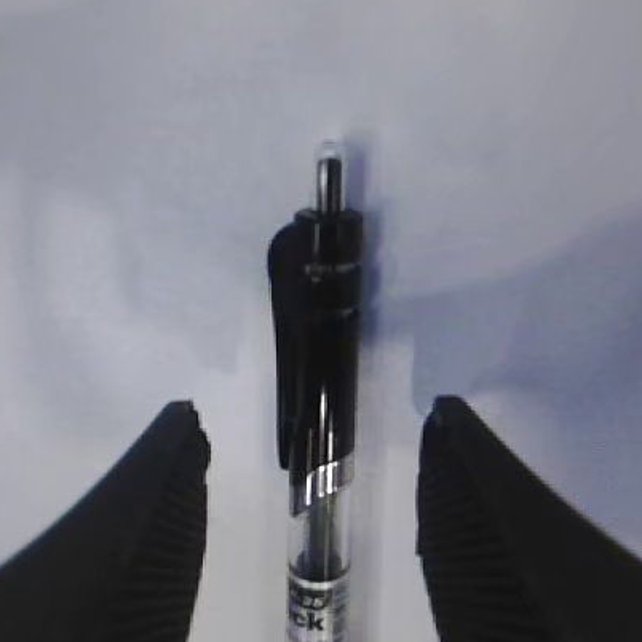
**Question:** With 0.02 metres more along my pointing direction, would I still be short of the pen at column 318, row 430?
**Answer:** no

